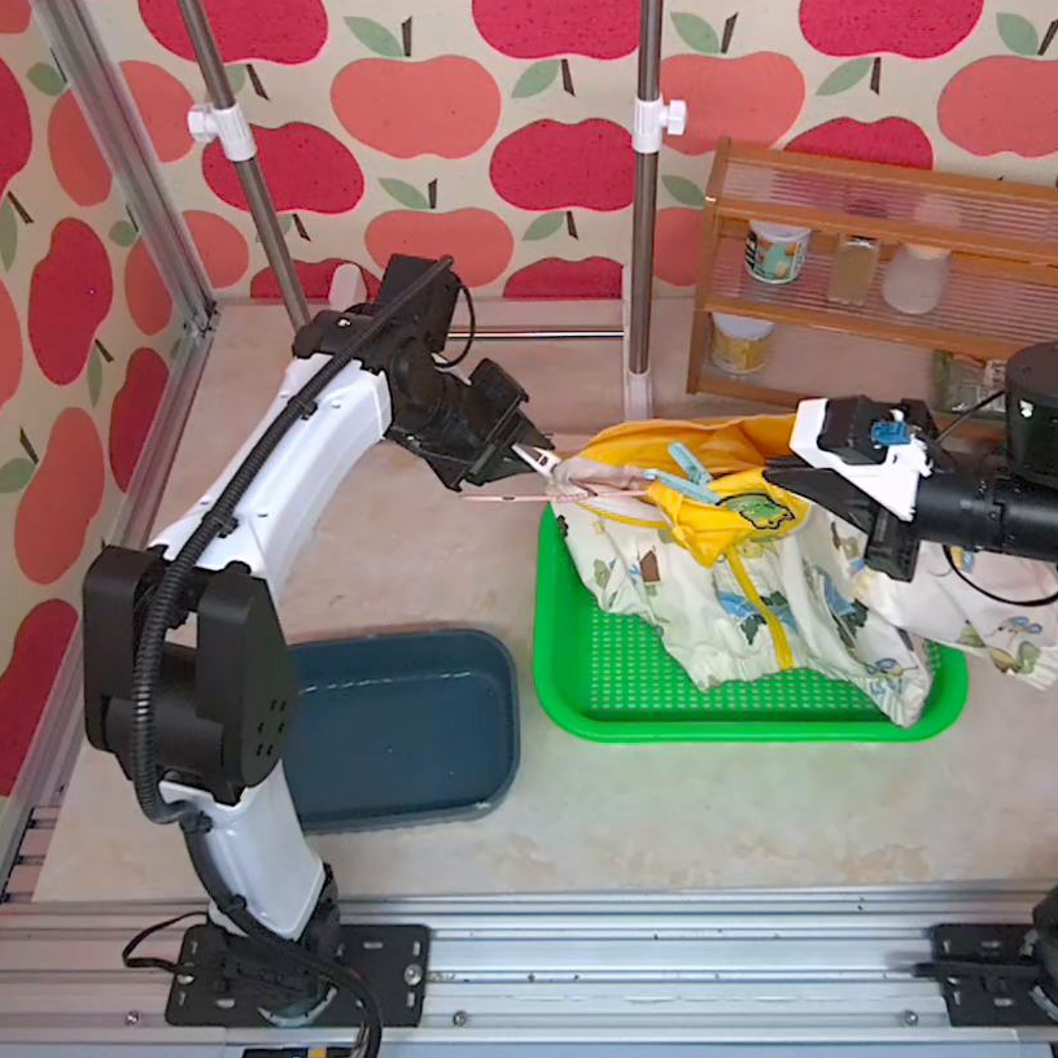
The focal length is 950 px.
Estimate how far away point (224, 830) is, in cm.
54.6
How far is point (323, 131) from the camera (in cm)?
108.2
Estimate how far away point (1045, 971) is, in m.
0.68
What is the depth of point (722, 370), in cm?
114.5
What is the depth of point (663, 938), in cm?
78.6
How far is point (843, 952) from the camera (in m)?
0.78
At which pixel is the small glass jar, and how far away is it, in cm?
(855, 253), 97.0 cm
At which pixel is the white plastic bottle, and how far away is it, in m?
(913, 274), 1.004 m
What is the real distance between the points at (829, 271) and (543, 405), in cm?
36.7
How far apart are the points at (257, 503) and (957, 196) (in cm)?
73.6
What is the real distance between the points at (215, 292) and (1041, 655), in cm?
106.5
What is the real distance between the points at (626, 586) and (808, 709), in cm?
20.7
